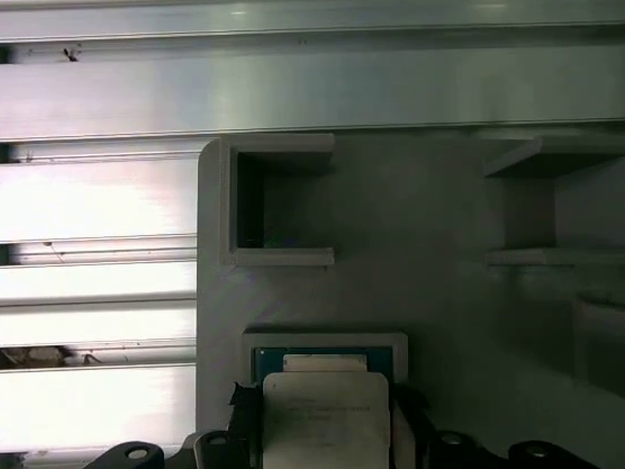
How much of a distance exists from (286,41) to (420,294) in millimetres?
112

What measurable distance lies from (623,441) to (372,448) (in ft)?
0.323

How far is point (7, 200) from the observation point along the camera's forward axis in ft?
0.552

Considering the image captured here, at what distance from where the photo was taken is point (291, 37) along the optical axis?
0.582ft

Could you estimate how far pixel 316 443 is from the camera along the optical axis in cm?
14.9

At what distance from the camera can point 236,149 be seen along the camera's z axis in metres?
0.129

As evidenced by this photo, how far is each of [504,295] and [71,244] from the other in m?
0.167

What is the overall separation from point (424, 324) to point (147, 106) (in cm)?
13.5

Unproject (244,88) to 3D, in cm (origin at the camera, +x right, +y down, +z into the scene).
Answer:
(-2.7, -5.7, 17.4)

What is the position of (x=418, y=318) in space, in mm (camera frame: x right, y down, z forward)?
(39, 31, 167)

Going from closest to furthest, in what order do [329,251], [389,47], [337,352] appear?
[329,251] < [337,352] < [389,47]

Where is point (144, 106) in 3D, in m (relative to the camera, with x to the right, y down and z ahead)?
(-0.066, -0.050, 0.172)

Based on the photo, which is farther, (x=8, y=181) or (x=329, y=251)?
(x=8, y=181)

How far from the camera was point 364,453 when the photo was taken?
14.9cm

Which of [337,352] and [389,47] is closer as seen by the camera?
[337,352]

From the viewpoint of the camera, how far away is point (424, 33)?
18.0 cm

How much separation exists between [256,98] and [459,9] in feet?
0.292

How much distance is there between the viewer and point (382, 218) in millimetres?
168

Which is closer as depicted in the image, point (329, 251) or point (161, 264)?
point (329, 251)

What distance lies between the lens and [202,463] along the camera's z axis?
10.4cm

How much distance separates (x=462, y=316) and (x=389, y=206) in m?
0.049

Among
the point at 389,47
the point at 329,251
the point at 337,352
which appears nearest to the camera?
the point at 329,251

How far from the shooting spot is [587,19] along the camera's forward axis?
18.2 centimetres
